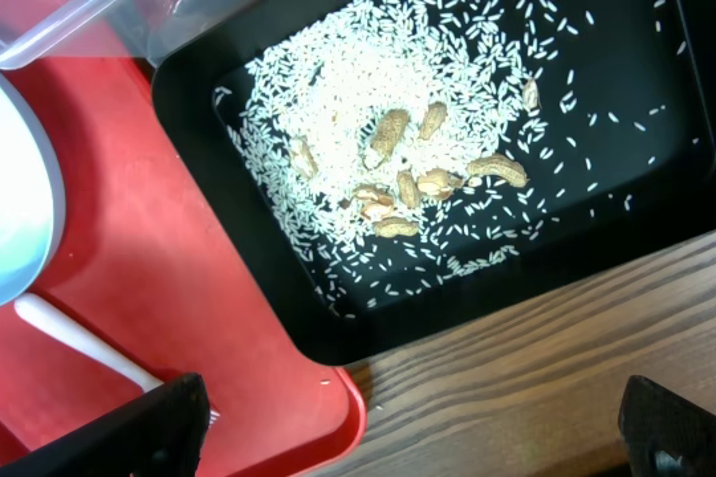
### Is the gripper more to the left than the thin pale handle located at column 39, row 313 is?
no

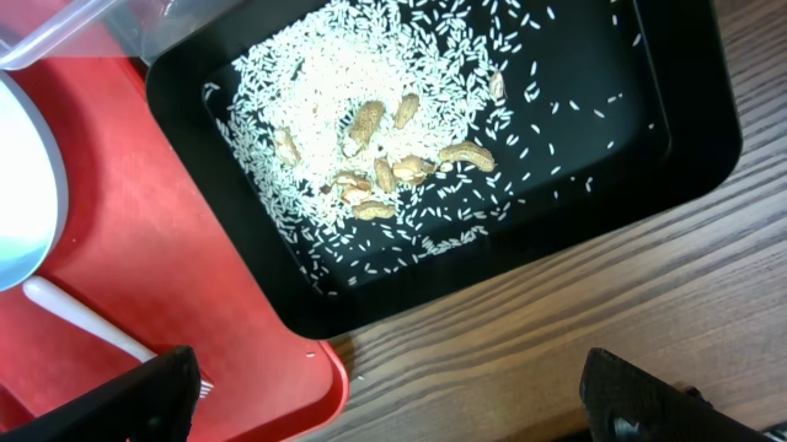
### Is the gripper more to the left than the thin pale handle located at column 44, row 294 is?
no

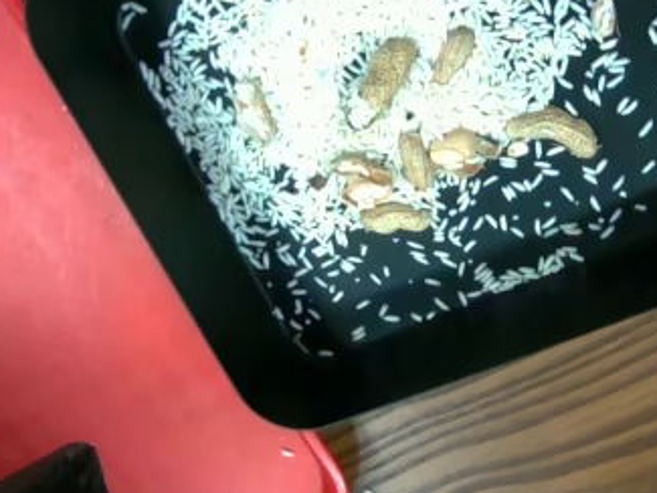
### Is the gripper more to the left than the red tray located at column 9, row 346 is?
no

